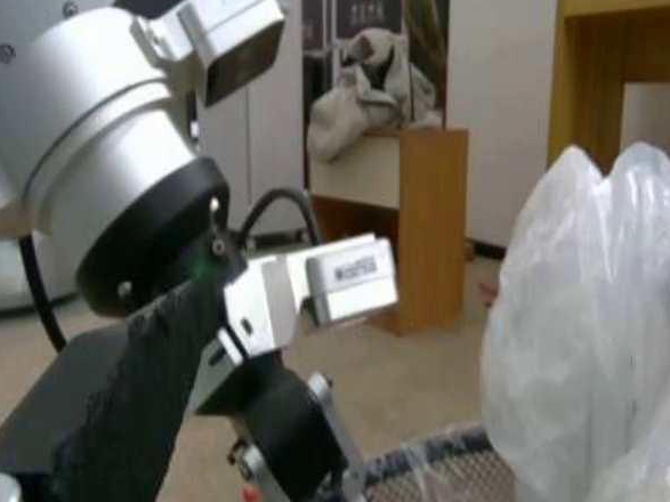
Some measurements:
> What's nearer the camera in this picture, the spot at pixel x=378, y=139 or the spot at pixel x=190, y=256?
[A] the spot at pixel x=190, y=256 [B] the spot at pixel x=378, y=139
A
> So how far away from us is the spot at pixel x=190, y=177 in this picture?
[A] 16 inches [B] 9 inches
B
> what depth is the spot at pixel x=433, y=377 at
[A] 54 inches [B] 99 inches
A
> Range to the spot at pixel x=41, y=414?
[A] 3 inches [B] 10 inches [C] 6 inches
A
